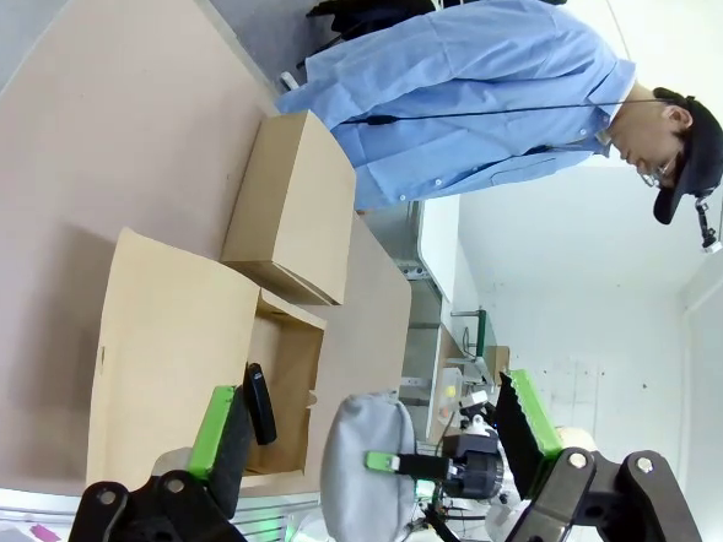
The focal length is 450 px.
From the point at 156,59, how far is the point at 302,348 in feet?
1.536

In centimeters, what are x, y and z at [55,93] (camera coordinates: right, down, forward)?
(-29.7, -17.5, 33.8)

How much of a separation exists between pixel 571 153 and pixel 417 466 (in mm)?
678

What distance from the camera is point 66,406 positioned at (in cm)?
35.7

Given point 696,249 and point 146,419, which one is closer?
point 146,419

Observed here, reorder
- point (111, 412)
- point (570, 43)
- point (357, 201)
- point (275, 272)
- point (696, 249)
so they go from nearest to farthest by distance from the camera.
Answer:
point (111, 412) < point (275, 272) < point (570, 43) < point (357, 201) < point (696, 249)

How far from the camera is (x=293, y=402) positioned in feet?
2.158

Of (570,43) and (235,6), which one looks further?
(235,6)

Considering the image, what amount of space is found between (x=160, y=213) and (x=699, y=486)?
3514 millimetres

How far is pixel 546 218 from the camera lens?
9.643 feet

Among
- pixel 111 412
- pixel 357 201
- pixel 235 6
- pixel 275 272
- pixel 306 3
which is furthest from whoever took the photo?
pixel 306 3

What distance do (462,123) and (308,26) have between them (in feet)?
5.955

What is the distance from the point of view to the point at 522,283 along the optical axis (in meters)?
3.606

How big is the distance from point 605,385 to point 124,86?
3.511 metres

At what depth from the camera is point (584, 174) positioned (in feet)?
8.346

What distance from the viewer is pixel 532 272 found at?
11.277ft

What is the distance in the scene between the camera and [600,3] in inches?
75.49

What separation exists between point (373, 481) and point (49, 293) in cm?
42.5

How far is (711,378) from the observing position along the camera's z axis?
8.102 feet

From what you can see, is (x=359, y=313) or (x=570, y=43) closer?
(x=570, y=43)

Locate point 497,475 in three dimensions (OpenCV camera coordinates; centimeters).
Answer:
(18.2, 27.0, 53.0)

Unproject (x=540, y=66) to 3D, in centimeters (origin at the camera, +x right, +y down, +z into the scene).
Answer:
(32.1, -36.4, 69.3)

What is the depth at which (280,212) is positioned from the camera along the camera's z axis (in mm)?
562
